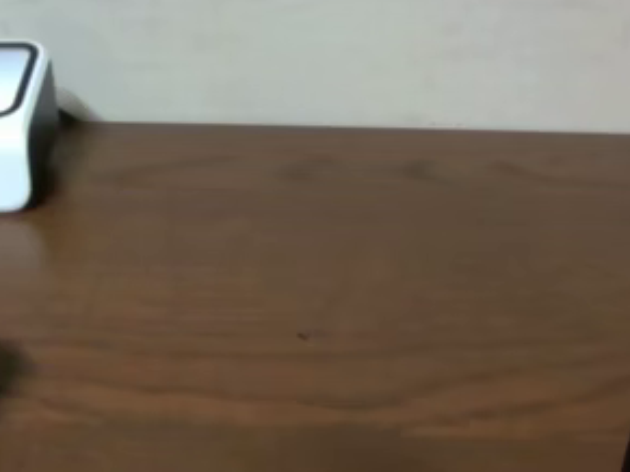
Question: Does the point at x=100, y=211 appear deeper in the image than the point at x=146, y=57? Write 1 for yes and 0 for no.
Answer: 0

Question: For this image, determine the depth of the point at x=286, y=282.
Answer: Roughly 42.0 centimeters.

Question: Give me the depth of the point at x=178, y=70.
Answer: Roughly 59.1 centimeters.

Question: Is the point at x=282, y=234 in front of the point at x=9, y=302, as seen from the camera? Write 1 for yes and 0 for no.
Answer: 0

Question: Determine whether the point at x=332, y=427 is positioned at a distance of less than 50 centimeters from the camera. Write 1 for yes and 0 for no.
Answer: 1

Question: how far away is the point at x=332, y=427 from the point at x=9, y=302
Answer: Roughly 20.0 centimeters.

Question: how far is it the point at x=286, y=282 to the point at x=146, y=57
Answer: Roughly 27.2 centimeters.

